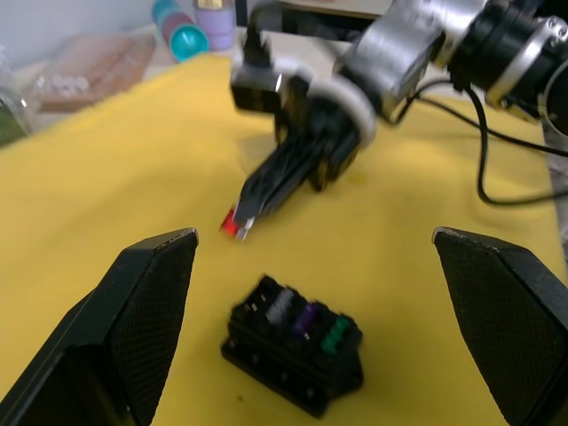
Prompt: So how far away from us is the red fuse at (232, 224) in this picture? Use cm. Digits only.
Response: 24.5

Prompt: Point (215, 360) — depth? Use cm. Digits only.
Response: 19.3

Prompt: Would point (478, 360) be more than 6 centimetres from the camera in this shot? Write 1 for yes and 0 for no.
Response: 1

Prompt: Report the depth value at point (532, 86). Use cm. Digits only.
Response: 25.2

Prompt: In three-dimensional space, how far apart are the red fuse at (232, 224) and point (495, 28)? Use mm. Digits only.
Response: 236

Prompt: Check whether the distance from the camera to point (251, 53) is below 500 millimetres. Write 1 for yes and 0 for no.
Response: 1

